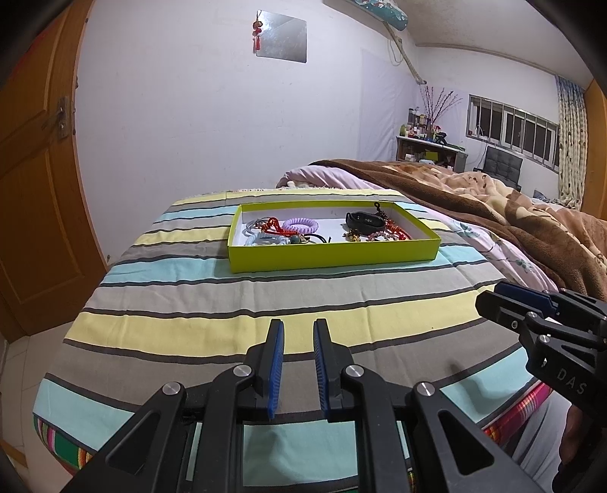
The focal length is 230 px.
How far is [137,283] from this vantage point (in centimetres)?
23.8

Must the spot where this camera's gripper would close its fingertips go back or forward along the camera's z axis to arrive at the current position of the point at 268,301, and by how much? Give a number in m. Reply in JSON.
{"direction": "forward", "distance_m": 0.096}

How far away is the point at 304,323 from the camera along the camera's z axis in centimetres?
20.4

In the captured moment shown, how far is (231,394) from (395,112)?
2.699 m

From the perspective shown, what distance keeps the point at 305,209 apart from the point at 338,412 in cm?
35.6

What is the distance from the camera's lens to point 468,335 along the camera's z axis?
7.12 inches

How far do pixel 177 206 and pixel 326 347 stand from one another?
0.522 metres

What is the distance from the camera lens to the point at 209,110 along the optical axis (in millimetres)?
1035

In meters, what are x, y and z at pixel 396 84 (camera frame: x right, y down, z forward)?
(1.000, -1.904, 1.752)

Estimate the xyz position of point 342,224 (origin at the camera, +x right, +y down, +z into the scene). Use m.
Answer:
(0.068, -0.067, 0.380)

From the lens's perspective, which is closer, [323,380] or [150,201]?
[323,380]

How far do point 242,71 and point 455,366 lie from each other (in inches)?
62.17

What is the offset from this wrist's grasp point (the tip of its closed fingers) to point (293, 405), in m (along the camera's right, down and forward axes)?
(-0.005, 0.059, 0.006)

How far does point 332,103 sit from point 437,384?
190.0 centimetres

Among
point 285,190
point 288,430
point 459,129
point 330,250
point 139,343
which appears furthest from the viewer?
point 459,129

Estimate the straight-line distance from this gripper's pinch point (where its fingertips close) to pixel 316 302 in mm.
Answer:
97

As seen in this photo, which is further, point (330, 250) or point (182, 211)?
point (182, 211)

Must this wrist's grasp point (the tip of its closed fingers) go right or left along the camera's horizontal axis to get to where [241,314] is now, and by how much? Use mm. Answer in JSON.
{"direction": "left", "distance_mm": 55}

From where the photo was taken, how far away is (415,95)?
2.002m

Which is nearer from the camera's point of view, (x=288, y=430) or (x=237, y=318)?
(x=288, y=430)

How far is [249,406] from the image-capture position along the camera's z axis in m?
0.063

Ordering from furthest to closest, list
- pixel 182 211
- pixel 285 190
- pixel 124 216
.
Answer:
pixel 124 216, pixel 285 190, pixel 182 211

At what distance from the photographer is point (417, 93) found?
198.9 cm

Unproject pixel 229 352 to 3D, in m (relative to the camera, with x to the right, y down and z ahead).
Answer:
(-0.058, 0.071, 0.173)

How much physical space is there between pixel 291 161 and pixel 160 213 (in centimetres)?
93.9

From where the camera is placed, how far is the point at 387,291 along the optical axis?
0.241m

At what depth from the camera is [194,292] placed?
233 millimetres
